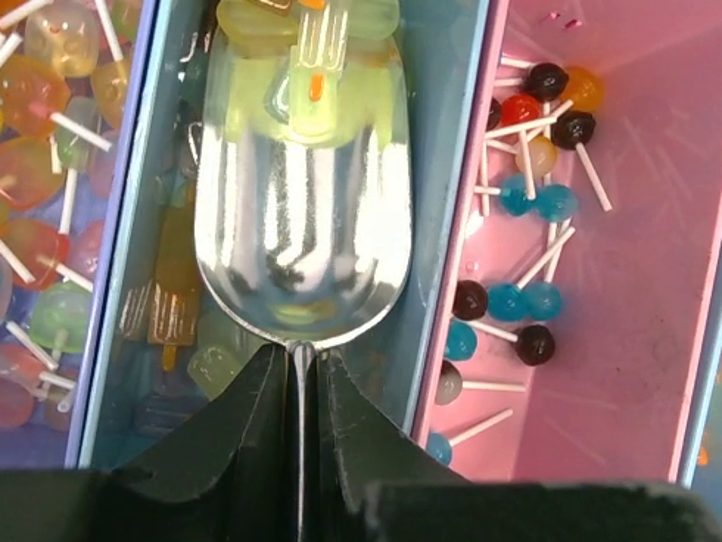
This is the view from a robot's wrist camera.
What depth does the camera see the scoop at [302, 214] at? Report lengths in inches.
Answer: 6.2
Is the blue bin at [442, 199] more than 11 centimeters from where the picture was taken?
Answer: yes
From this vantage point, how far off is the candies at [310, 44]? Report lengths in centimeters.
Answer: 16.0
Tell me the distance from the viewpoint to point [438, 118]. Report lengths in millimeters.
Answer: 152
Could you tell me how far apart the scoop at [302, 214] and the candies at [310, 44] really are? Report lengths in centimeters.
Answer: 4.8
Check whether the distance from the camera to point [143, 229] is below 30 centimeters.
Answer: yes
